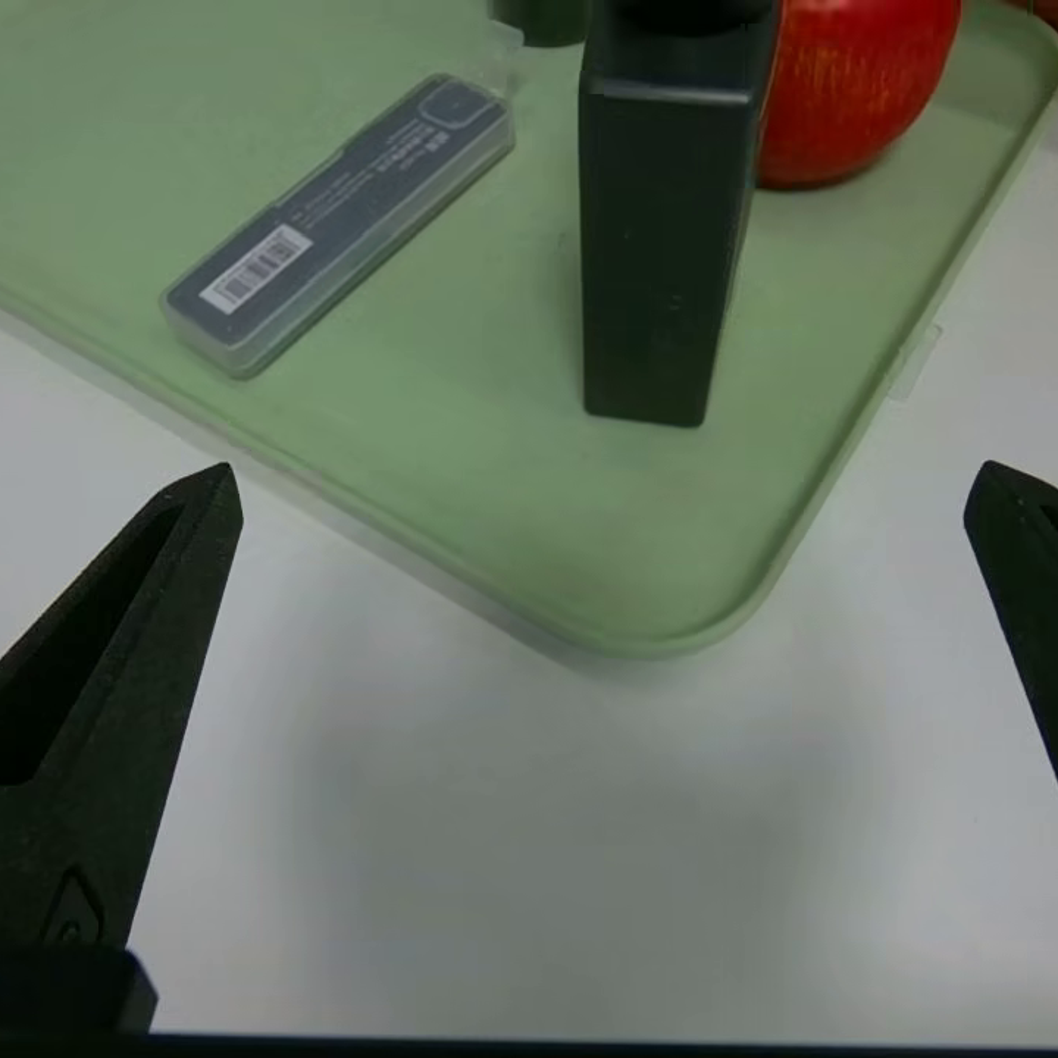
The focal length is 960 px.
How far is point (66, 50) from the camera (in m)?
0.356
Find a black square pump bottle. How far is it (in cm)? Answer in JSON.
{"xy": [676, 60], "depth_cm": 17.2}
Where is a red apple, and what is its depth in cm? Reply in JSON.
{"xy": [866, 49], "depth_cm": 24.4}
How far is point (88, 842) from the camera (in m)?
0.077
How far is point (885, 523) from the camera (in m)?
0.241
